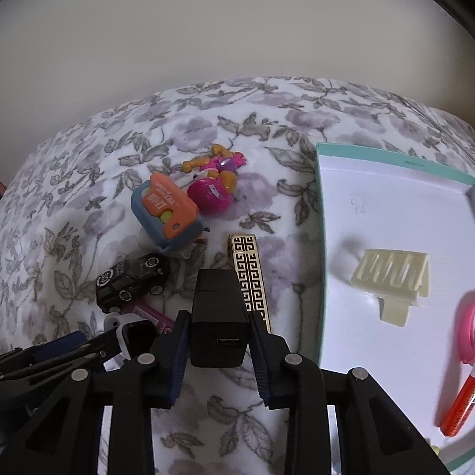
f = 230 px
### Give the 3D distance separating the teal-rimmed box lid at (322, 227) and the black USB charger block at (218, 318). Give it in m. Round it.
The distance separating the teal-rimmed box lid at (322, 227) and the black USB charger block at (218, 318) is roughly 0.10 metres.

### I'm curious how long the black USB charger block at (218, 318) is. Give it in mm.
Along its longest axis, the black USB charger block at (218, 318) measures 59 millimetres.

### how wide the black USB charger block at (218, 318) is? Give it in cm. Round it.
The width across the black USB charger block at (218, 318) works out to 3 centimetres.

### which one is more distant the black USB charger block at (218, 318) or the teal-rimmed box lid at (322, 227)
Out of the black USB charger block at (218, 318) and the teal-rimmed box lid at (322, 227), the one further from the camera is the teal-rimmed box lid.

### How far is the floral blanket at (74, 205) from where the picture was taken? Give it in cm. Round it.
The camera is separated from the floral blanket at (74, 205) by 27 centimetres.

